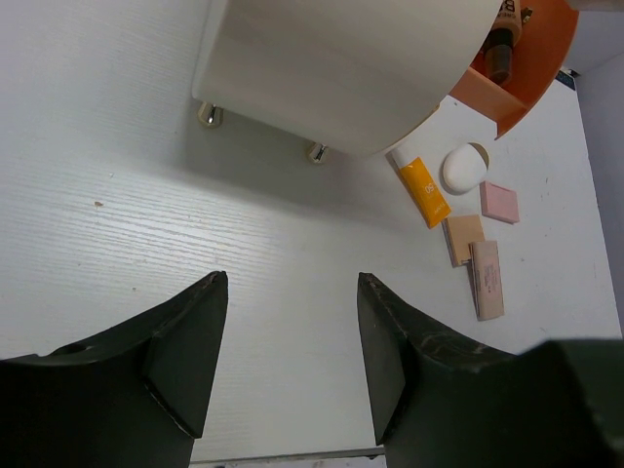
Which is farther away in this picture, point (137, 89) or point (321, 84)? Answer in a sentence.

Ranking point (137, 89) and point (321, 84) by depth, the farther comes out as point (137, 89).

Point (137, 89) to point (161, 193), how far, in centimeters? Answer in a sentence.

The straight-line distance between point (137, 89) and point (161, 193) is 10.7 cm.

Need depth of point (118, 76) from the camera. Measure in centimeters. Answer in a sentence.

In this image, the depth of point (118, 76) is roughly 36.1 cm.

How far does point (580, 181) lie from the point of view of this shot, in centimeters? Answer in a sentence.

As far as I can tell, point (580, 181) is 73.2 cm from the camera.

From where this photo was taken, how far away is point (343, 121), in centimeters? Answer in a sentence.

Point (343, 121) is at a depth of 31.3 cm.

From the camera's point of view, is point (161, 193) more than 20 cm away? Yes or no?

Yes.

